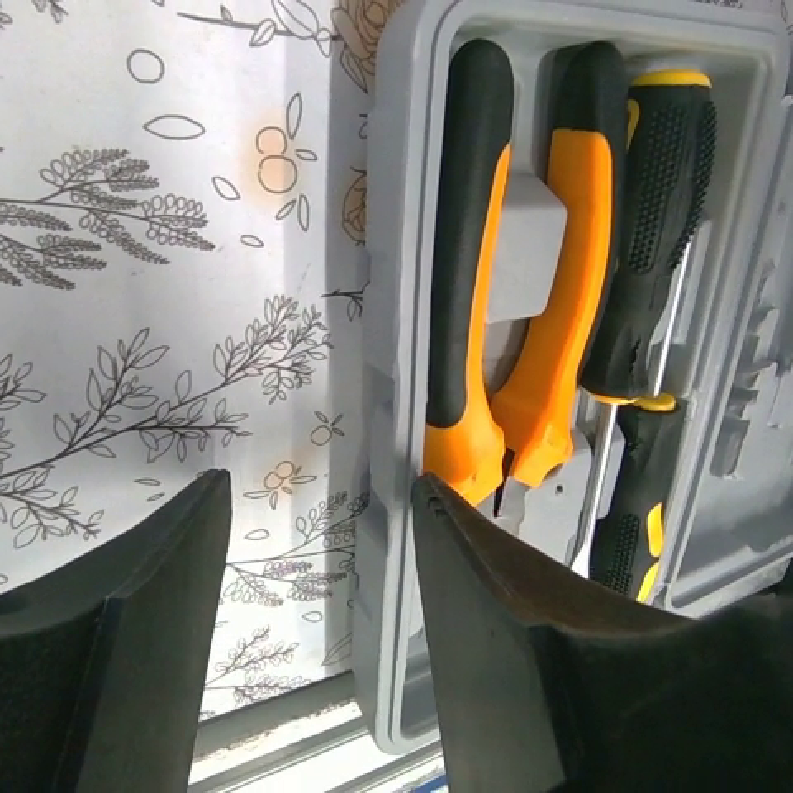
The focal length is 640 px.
Q: Should someone behind the camera, looking the same way, grab the shallow grey plastic tray at (x=762, y=362) with their left or right hand if they want to reach across their body?
a: left b: right
A: a
Q: Does a leftward nudge carry the shallow grey plastic tray at (x=762, y=362) away from the centre or toward the centre of the image?
a: away from the centre b: toward the centre
A: b
Q: To drop the black-and-yellow screwdriver at (x=669, y=103) out of the shot soonest, which way should the camera pan, right or left?
a: right b: left
A: b
